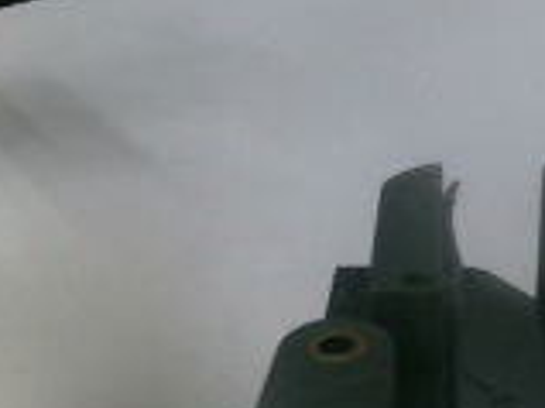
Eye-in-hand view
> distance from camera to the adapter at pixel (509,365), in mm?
141 mm
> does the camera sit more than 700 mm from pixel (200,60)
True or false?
false
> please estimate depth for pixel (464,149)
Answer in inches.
11.9 in
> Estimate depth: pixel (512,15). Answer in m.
0.394 m
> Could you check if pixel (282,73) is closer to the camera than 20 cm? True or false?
false
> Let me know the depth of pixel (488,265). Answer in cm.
24.7 cm
